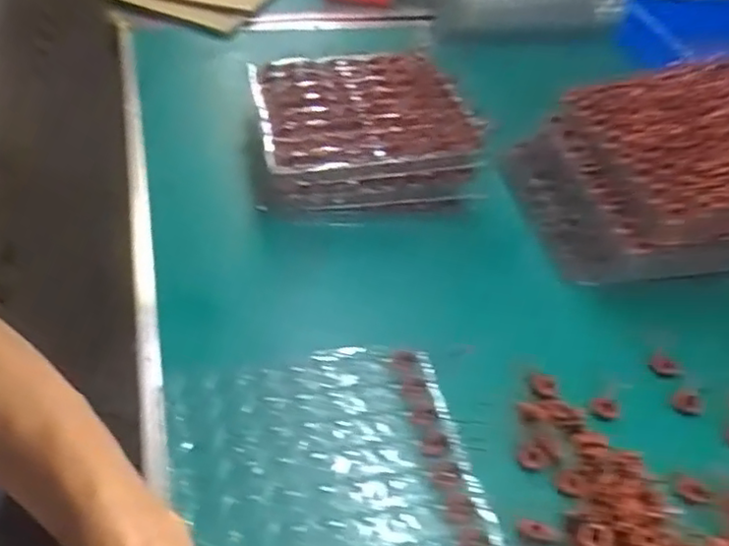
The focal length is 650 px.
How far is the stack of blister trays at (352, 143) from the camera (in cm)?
94.0
